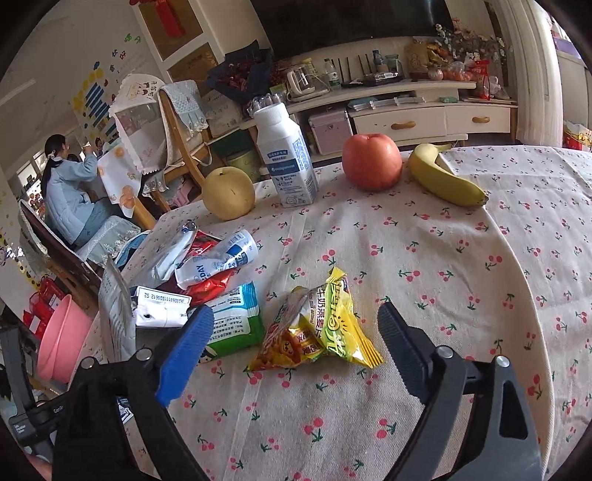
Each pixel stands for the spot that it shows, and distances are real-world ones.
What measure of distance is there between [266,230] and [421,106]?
122.8cm

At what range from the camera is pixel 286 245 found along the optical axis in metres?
0.255

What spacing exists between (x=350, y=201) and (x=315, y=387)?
0.206 meters

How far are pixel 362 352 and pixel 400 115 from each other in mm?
1278

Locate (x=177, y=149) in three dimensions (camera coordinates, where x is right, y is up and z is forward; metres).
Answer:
(-0.724, 0.576, 1.148)

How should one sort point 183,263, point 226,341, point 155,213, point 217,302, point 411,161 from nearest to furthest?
1. point 226,341
2. point 217,302
3. point 183,263
4. point 411,161
5. point 155,213

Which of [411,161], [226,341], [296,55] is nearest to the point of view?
[226,341]

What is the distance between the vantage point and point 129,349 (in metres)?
0.128

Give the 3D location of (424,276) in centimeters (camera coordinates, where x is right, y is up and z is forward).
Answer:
(10.4, -2.5, 16.5)

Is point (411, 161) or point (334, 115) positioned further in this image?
point (334, 115)

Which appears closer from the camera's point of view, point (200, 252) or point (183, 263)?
point (183, 263)

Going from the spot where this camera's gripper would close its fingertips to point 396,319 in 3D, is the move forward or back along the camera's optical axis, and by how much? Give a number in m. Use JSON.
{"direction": "back", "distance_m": 0.039}

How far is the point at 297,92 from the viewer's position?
42.04 inches

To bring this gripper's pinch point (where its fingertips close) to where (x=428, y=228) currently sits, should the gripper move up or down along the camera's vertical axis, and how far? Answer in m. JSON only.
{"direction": "up", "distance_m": 0.053}

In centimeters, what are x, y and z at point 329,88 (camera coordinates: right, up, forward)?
(19.2, 94.9, 113.4)

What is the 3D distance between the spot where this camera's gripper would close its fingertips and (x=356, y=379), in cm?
6.6

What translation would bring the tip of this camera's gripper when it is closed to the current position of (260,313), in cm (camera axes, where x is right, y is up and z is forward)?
(-3.4, -2.5, 6.6)

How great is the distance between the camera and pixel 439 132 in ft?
3.319

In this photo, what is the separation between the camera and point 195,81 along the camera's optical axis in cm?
120.4

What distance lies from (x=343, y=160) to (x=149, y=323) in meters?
0.272

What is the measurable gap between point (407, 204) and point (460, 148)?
0.181 m

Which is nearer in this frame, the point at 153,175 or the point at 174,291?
the point at 174,291

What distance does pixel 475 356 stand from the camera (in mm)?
104

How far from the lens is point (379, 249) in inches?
7.98

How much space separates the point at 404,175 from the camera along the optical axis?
0.272 meters

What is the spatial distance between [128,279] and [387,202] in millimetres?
441

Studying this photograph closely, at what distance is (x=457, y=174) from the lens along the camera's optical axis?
234mm
